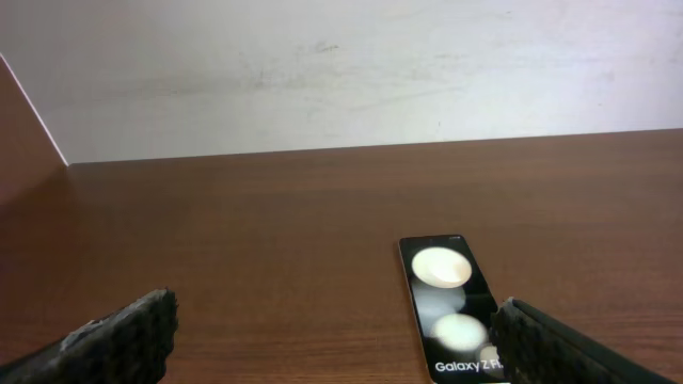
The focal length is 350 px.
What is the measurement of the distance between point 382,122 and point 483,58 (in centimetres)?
18.6

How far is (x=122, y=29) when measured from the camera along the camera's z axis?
1.752ft

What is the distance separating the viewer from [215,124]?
60.8cm

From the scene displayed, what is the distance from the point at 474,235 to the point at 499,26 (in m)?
0.337

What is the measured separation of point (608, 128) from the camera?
0.591m

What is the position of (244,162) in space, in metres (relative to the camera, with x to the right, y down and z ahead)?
(-0.167, -0.052, 0.597)

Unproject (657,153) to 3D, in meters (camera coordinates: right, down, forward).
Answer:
(0.474, -0.060, 0.515)

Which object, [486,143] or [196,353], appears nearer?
[196,353]

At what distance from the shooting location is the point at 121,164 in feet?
2.066

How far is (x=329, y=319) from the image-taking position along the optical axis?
29.8 centimetres

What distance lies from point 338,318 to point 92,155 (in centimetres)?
61.0

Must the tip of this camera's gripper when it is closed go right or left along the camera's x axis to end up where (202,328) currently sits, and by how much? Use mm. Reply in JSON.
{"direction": "left", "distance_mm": 121}

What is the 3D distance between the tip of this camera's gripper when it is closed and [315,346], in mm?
203

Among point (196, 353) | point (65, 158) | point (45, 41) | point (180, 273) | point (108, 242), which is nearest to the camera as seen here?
point (196, 353)

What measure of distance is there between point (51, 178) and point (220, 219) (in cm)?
38.7

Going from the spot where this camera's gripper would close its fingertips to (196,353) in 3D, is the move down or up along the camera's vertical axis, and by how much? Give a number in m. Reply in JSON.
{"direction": "down", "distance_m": 0.096}

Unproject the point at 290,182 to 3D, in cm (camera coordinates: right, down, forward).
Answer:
(-7.7, -1.5, 52.2)

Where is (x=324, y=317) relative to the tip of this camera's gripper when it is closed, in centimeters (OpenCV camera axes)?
(-1.4, 7.5, 20.6)

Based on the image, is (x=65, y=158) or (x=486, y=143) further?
(x=65, y=158)

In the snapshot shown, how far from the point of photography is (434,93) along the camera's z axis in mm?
569

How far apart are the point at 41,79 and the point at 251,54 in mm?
365

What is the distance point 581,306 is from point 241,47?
54.6 centimetres

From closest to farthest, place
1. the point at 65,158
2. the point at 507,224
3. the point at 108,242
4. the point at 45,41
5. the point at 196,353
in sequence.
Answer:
the point at 196,353
the point at 507,224
the point at 108,242
the point at 45,41
the point at 65,158

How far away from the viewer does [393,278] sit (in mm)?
334

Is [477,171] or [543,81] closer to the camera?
[477,171]

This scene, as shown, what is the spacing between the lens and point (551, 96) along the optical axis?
0.566 meters

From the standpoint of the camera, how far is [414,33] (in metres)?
0.524
